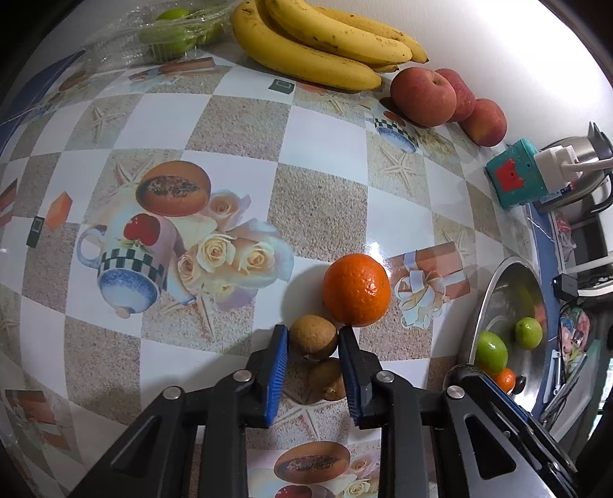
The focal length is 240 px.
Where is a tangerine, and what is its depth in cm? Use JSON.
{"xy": [356, 284], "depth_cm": 11.3}
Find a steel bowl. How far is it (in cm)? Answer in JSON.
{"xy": [501, 308], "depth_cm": 20.0}
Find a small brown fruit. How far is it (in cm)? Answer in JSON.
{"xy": [326, 384], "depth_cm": 11.2}
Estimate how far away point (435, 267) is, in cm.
17.3
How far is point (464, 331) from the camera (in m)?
0.174
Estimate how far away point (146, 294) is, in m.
0.111
